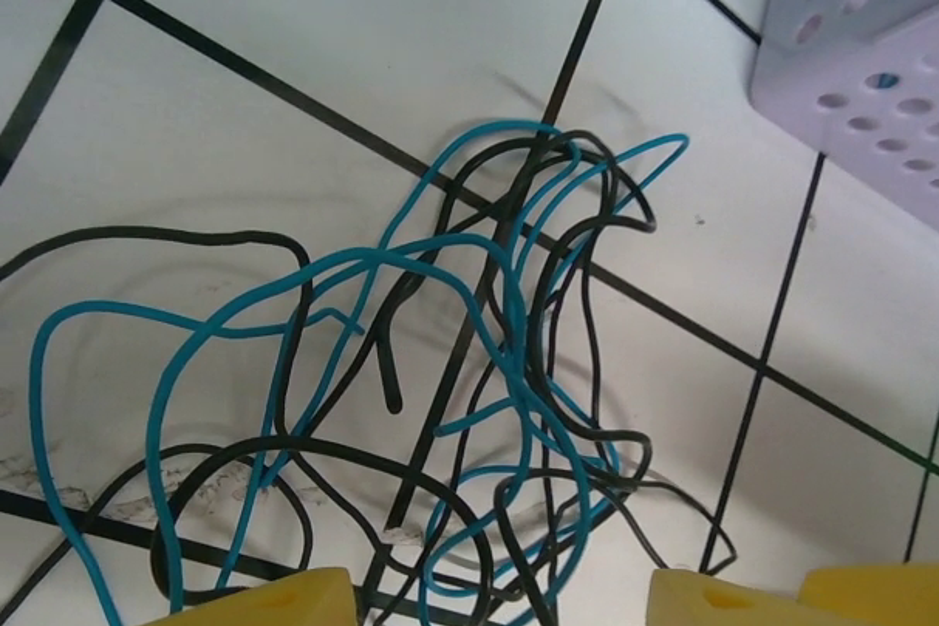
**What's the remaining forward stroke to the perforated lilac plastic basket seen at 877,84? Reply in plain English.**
In the gripper's forward direction, the gap from the tips to the perforated lilac plastic basket seen at 877,84 measures 11.7 cm.

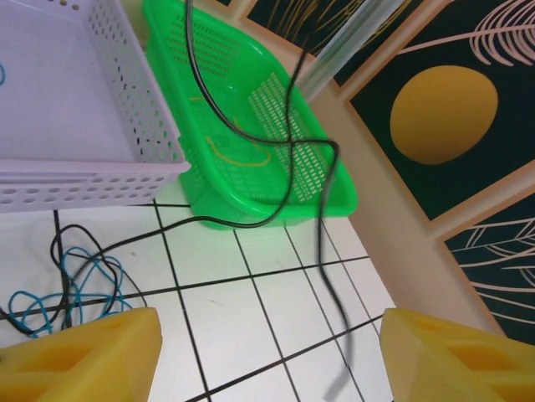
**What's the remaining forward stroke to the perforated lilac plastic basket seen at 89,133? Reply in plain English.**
In the gripper's forward direction, the gap from the tips to the perforated lilac plastic basket seen at 89,133 measures 29.5 cm.

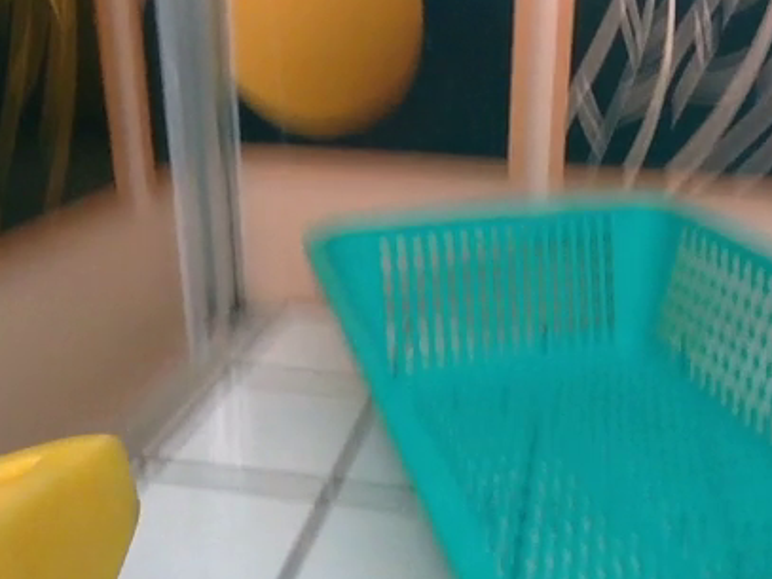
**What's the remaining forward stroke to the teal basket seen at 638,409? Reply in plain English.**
In the gripper's forward direction, the gap from the tips to the teal basket seen at 638,409 measures 28.7 cm.

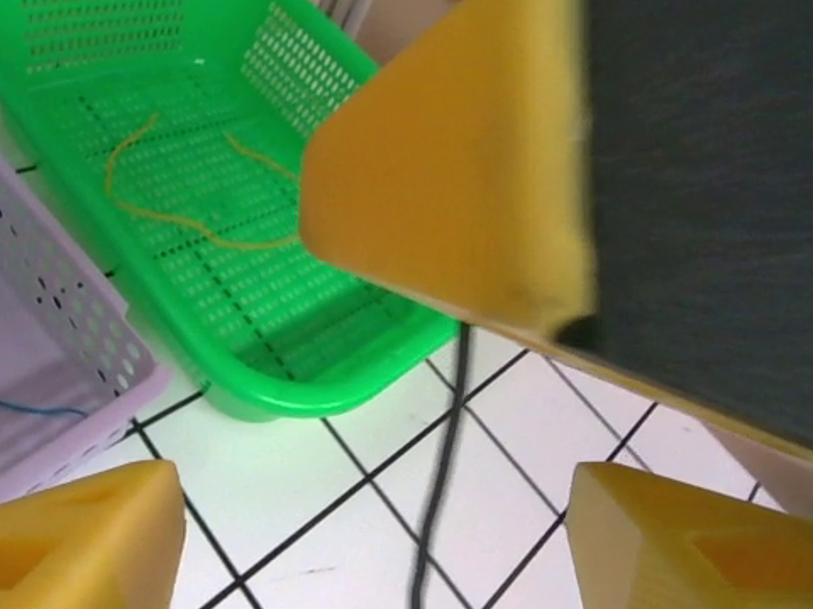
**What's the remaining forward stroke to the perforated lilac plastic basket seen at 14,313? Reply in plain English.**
In the gripper's forward direction, the gap from the tips to the perforated lilac plastic basket seen at 14,313 measures 25.7 cm.

